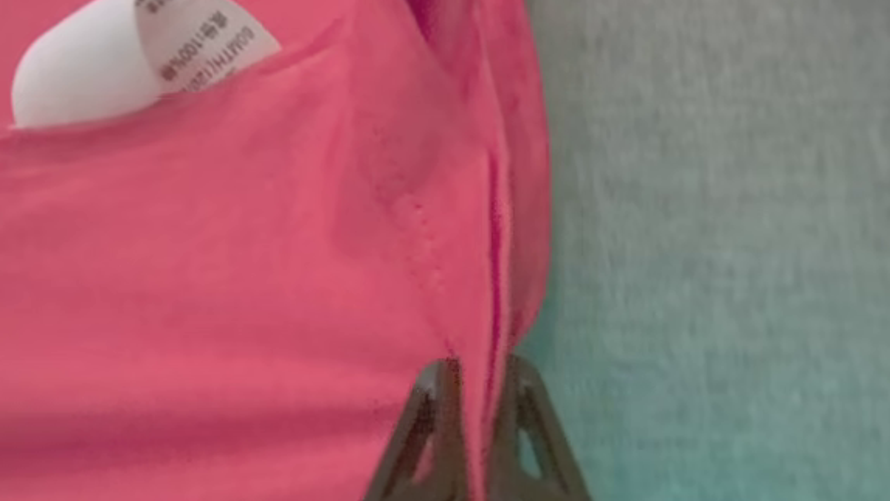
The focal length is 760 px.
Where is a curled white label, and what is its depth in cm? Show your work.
Pixel: (141, 48)
Edges: (12, 106), (231, 1)
Size in the image = √((231 − 12)² + (106 − 1)²) = 243 px
True size ≈ 3.9 cm
Distance = focal length × true size / size in the image = 760 × 3.9 / 243 = 12.2 cm
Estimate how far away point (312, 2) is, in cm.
13.3
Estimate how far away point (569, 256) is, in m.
0.12
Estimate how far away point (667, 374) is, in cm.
11.3
